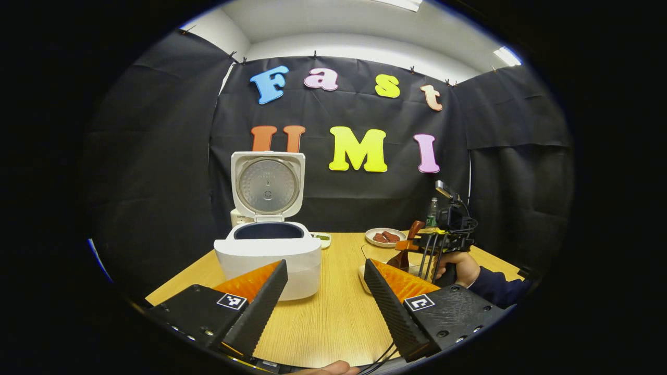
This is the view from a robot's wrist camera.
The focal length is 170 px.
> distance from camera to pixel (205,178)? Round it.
About 71 centimetres
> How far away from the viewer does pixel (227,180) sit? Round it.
About 78 centimetres
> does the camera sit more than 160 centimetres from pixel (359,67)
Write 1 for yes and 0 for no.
0
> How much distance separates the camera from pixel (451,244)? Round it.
About 25 centimetres
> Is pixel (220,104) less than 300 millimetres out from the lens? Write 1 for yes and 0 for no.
0
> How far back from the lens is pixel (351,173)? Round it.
About 88 centimetres
